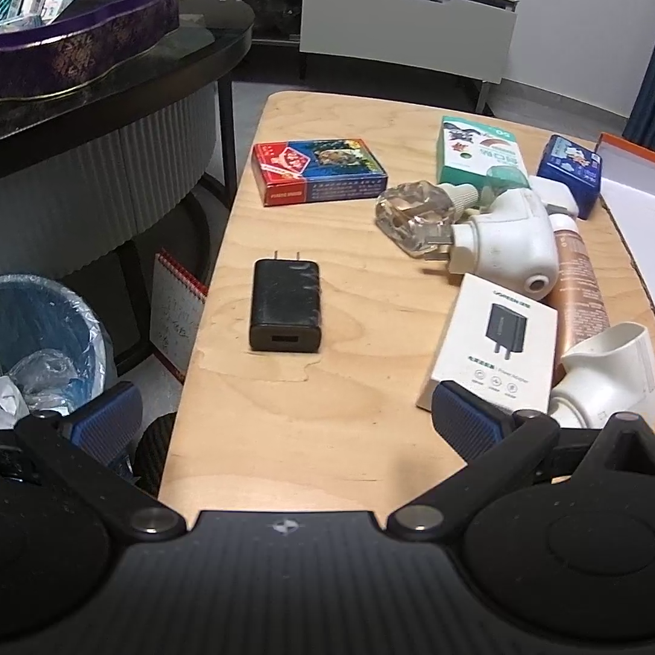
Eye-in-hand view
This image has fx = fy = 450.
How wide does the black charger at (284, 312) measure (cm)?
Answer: Maybe 3.4 centimeters.
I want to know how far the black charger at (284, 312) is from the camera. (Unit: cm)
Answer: The depth is 21.8 centimeters.
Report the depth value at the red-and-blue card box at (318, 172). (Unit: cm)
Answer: Around 31.1 centimeters.
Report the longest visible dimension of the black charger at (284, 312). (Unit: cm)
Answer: Probably 4.9 centimeters.
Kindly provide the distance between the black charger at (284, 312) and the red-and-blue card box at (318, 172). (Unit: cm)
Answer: About 13.3 centimeters, straight-line.
